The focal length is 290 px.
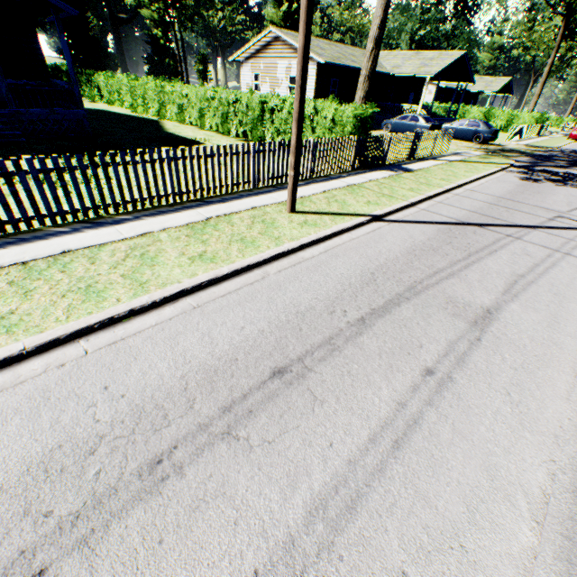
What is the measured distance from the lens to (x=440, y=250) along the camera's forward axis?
6.25m

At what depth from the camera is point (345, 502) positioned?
7.42 ft

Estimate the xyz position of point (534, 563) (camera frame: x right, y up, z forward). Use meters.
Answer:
(1.73, -1.94, 2.04)

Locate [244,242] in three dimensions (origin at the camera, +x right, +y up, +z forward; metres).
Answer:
(-0.85, 0.91, 5.63)

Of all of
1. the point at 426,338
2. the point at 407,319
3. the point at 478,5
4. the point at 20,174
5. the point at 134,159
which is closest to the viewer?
the point at 426,338

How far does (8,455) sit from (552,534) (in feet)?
14.2

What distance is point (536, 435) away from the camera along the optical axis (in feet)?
9.31

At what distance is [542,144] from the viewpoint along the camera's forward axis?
25.9 metres

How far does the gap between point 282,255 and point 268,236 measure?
690 mm

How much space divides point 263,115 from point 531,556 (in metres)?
16.2

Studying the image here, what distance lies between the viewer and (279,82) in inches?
1043

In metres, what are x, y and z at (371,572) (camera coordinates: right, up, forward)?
(0.56, -1.91, 1.94)

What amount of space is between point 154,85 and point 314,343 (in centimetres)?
2451

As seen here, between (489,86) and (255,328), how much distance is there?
6680cm

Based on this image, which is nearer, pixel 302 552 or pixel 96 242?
pixel 302 552

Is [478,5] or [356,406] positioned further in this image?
[478,5]

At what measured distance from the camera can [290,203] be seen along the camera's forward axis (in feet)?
22.8

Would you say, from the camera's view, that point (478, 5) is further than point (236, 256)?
Yes

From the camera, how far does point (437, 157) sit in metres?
15.9

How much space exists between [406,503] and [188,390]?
7.15ft

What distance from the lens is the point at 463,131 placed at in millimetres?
23391

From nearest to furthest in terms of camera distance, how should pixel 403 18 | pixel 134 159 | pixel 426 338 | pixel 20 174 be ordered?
1. pixel 426 338
2. pixel 20 174
3. pixel 134 159
4. pixel 403 18

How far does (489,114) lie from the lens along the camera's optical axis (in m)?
35.3
